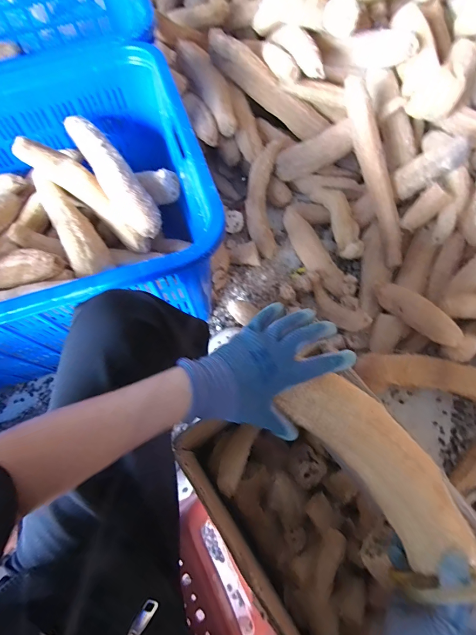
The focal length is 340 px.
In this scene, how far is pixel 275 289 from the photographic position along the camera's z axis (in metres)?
0.89

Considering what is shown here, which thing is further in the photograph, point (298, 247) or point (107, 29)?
point (107, 29)

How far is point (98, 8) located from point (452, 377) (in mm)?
1505

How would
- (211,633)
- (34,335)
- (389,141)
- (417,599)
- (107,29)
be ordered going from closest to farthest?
1. (417,599)
2. (211,633)
3. (34,335)
4. (389,141)
5. (107,29)

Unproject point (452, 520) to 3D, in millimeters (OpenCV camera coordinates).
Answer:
(197, 186, 311)

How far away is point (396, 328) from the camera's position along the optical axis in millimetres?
774

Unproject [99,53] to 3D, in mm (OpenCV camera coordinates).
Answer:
(-293, -558, 718)

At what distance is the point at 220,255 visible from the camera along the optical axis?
89.3 cm

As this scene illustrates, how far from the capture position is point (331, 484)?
0.56 meters

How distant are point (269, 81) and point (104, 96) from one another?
45.1 cm

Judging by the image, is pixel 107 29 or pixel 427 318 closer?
pixel 427 318

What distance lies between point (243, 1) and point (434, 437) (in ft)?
4.59

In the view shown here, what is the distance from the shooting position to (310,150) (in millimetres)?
905

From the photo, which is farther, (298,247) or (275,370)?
(298,247)

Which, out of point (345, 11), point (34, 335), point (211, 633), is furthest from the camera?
point (345, 11)

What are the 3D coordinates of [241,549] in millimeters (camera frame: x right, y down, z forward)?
(5, 301, 441)

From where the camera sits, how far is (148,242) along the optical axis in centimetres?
77.3

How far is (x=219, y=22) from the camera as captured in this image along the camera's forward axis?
1.08m

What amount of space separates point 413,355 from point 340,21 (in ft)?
2.54

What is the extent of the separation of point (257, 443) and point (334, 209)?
0.64 metres

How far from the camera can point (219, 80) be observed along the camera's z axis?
922 millimetres

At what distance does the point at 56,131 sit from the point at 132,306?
645mm

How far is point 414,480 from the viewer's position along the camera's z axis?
331 millimetres
